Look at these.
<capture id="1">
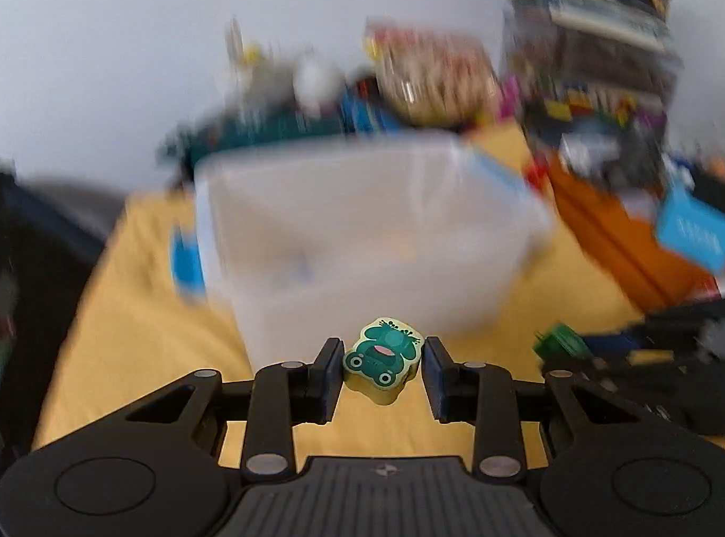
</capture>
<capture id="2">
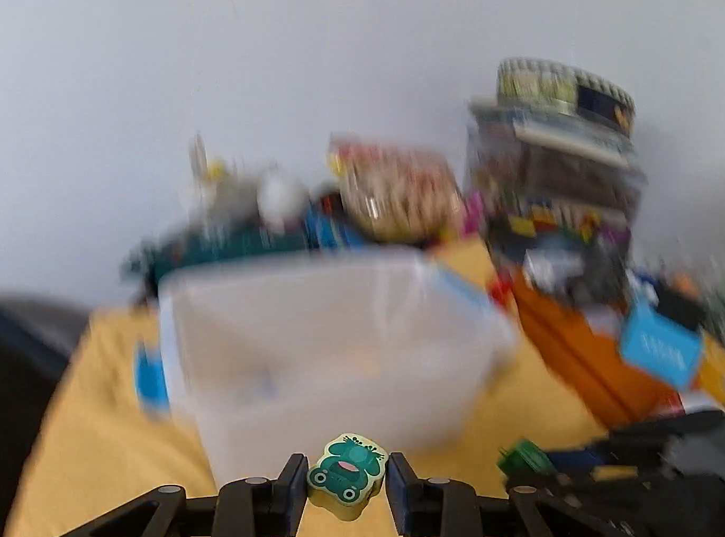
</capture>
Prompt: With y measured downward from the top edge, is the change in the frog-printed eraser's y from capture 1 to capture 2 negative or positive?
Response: positive

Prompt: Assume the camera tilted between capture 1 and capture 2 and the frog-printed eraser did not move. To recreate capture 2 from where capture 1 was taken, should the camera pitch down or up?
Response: up

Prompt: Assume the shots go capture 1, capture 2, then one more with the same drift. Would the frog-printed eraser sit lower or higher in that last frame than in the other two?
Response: lower

